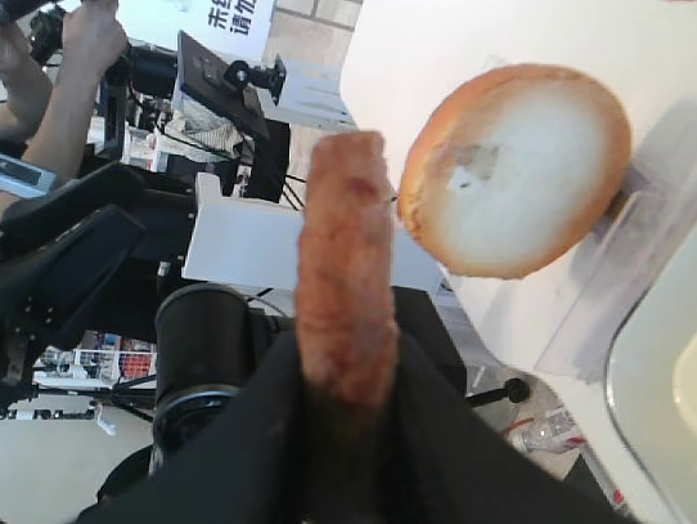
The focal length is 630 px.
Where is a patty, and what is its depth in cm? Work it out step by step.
Position in the image: (345, 290)
Endpoints: (300, 353), (397, 351)
Apparent span = sqrt((397 - 300)^2 + (353 - 351)^2) = 97 px
Physical span ≈ 1.5 cm
Distance from the camera = focal length * physical span / apparent span = 630 * 1.5 / 97 = 9.7 cm
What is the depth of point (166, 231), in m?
0.89
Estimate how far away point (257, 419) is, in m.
0.09
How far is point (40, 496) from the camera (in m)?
3.36
